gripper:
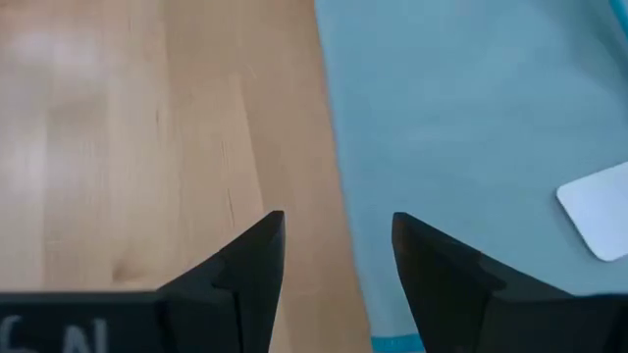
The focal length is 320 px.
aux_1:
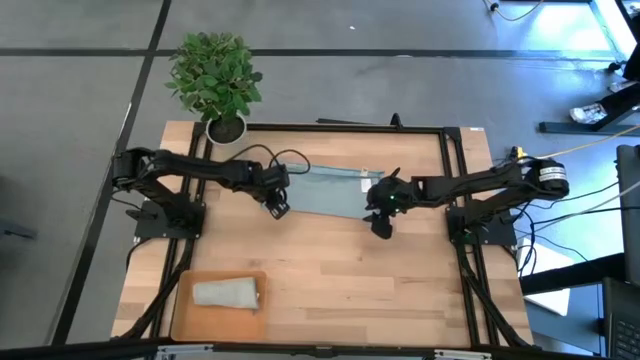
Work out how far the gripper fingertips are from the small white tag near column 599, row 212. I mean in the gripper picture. 11.8 cm
